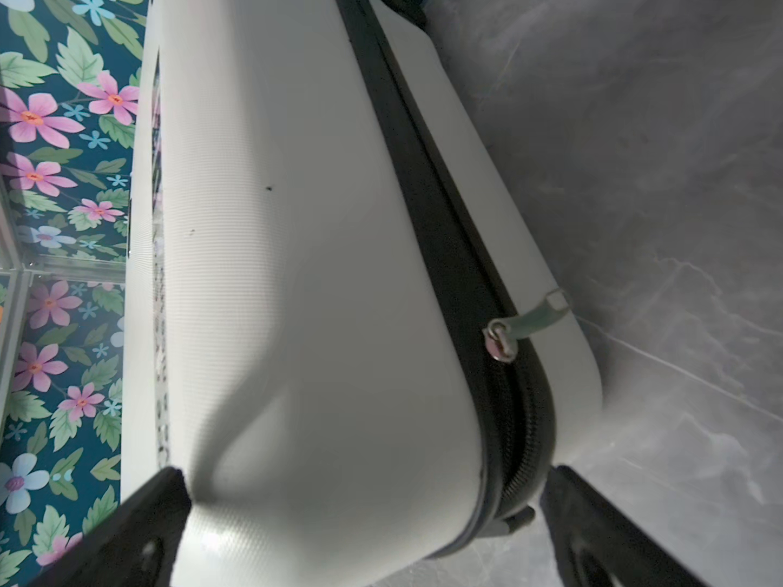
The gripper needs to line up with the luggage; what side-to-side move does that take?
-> Left by 0.6 cm
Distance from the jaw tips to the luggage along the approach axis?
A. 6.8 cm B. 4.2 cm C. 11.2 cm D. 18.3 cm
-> B.
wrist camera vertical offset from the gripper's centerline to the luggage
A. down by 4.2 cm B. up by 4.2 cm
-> B.
